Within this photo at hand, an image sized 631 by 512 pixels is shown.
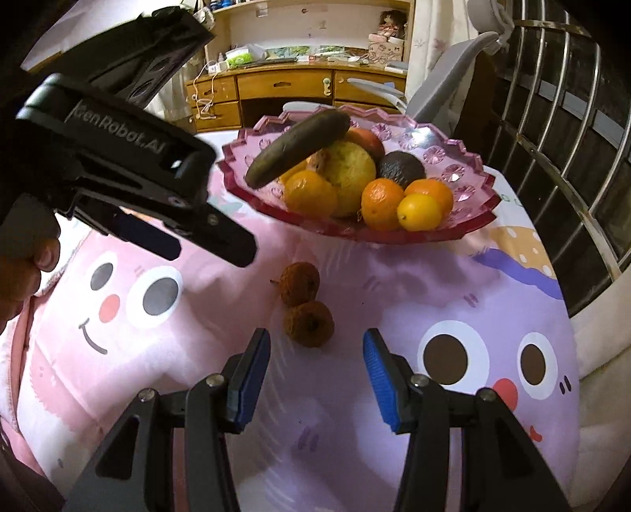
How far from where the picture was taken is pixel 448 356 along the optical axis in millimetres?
154

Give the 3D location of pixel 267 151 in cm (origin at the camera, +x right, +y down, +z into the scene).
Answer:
(-3.6, -8.9, 16.2)

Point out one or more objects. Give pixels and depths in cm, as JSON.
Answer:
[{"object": "fruit bowl", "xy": [469, 181], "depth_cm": 20.5}, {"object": "cloth", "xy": [221, 299], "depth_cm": 18.6}]

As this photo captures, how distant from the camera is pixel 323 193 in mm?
166

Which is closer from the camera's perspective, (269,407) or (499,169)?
(269,407)

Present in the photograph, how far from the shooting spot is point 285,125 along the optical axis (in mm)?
270

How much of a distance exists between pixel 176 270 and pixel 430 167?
307 millimetres

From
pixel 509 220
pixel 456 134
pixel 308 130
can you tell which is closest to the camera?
pixel 308 130

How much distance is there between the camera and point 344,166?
0.603 ft

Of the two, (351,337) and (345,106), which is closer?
(351,337)

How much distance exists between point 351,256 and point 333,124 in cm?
11.5

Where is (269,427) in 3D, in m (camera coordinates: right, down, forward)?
(-0.030, 0.100, 0.129)

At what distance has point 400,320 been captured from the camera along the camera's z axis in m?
0.17

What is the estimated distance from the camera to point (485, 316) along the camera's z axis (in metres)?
0.17

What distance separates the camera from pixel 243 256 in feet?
0.38

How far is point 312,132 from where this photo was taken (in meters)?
0.16

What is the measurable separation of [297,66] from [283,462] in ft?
4.16

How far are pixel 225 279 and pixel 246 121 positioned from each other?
4.218 ft
